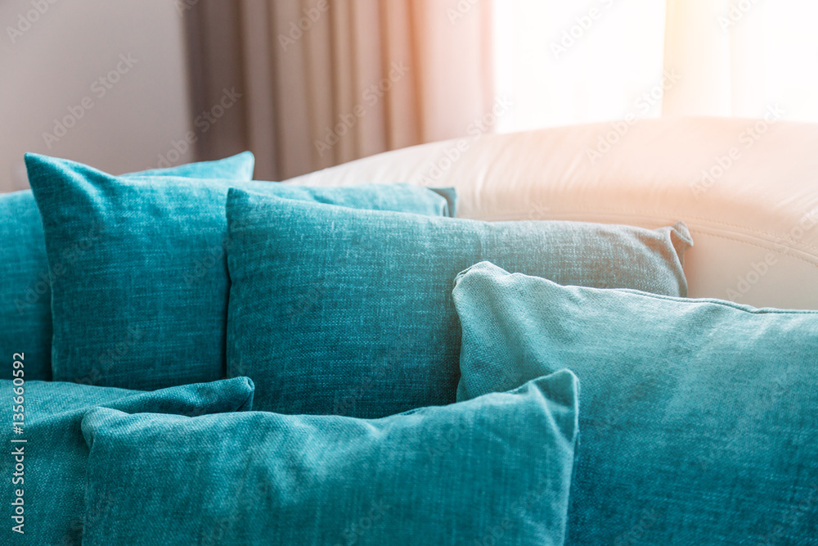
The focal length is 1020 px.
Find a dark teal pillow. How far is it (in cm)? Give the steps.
Location: (394, 294)
Edges: (227, 327), (689, 245)
Size in pixels = sqrt((689 - 227)^2 + (327 - 245)^2) = 469 px
Real size: about 46.0 cm
Distance = focal length * real size / size in pixels = 1020 * 46.0 / 469 = 100.0 cm
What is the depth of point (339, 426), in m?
0.873
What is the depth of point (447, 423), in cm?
84.4
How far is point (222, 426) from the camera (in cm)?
87.8
